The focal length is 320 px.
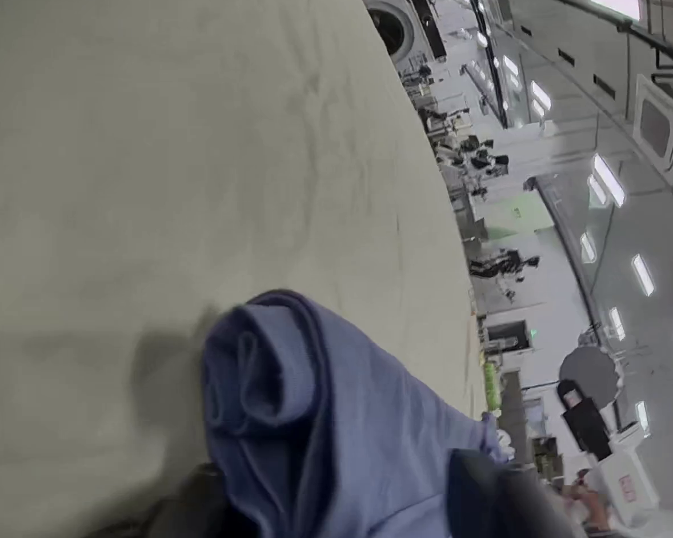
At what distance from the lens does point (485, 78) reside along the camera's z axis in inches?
267.53

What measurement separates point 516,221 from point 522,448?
4.023 metres

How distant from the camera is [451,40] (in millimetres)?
6354

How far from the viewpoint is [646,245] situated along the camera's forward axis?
544.2 cm

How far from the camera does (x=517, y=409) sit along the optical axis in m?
3.086

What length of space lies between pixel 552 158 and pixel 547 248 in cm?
394.4

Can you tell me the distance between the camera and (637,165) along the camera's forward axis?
17.281 feet

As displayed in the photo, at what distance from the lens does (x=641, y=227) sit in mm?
5554

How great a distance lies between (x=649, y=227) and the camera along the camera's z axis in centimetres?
522.3

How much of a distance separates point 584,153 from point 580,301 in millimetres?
4451

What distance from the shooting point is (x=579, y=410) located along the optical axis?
0.333 metres

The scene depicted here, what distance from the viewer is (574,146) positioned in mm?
5929

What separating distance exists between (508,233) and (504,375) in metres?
2.842

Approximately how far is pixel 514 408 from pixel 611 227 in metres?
7.441

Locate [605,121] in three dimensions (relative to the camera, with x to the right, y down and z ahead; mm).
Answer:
(5969, -3687, 5259)

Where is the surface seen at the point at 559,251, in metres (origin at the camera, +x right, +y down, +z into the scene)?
(7.211, -0.801, 8.948)

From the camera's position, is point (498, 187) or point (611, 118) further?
point (498, 187)

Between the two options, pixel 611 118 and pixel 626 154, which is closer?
pixel 611 118

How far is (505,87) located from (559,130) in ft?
6.232

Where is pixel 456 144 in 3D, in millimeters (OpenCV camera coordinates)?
(2317, -2553, 5938)
